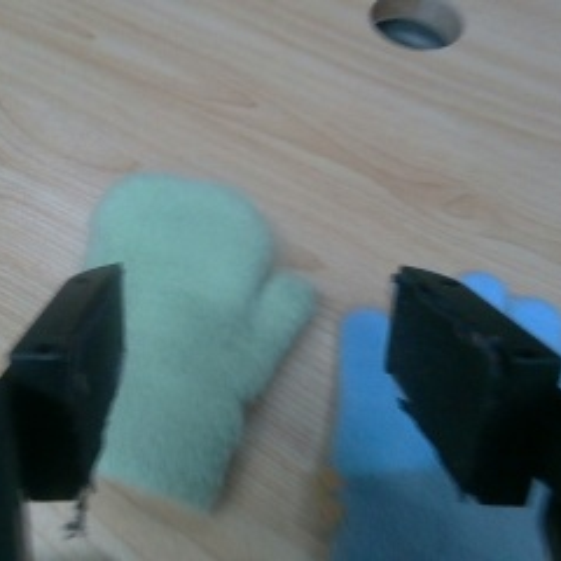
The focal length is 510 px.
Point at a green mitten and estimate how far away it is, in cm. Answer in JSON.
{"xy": [220, 312], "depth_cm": 17.3}
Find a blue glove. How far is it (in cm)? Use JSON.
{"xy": [412, 522], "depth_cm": 14.9}
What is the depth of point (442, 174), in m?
0.227
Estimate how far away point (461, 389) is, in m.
0.077
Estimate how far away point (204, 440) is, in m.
0.157
